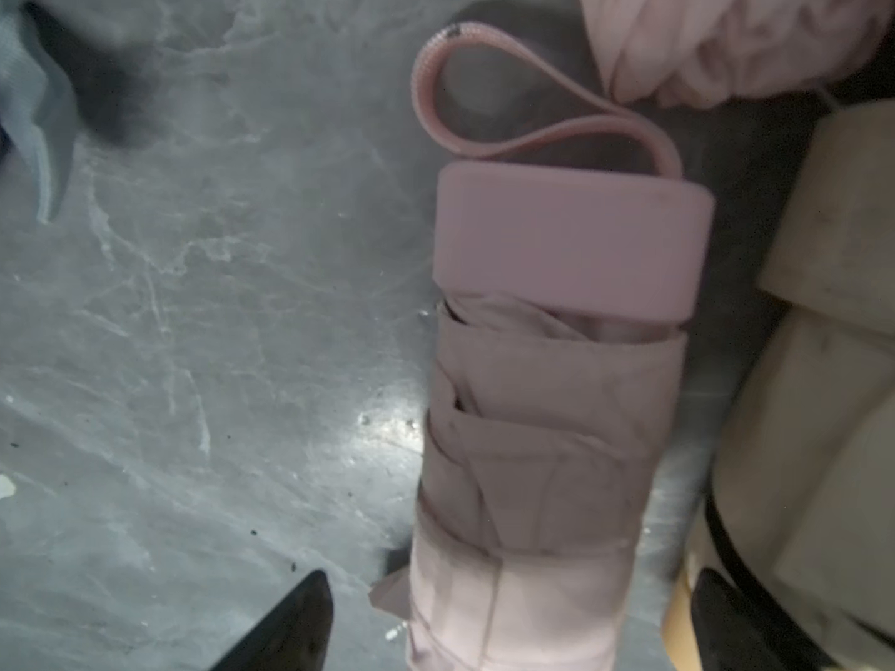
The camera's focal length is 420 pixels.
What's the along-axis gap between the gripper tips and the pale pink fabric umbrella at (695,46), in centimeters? Approx. 1.5 cm.
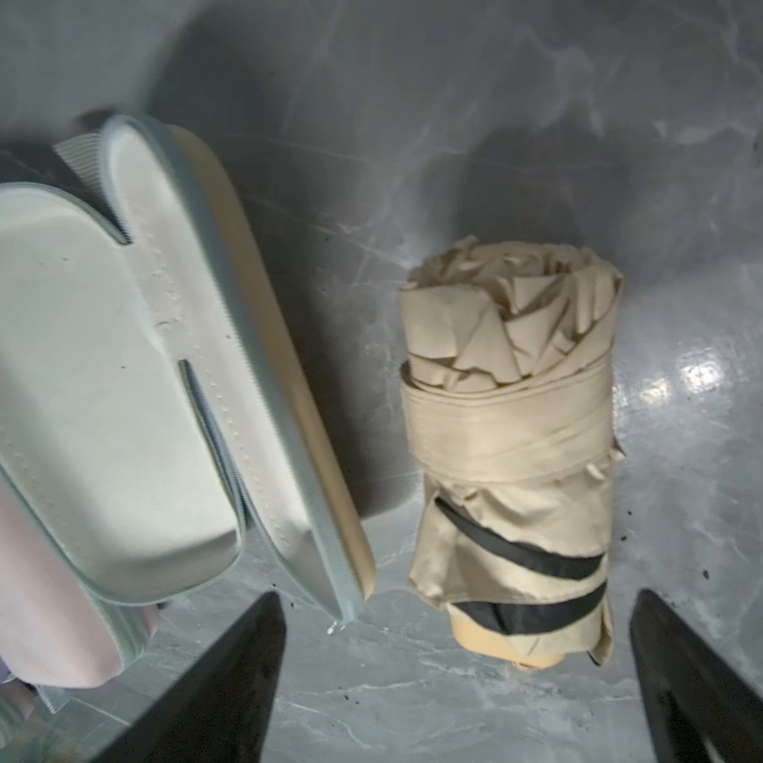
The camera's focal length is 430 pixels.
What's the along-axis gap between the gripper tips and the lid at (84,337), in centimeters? Approx. 11.1 cm.
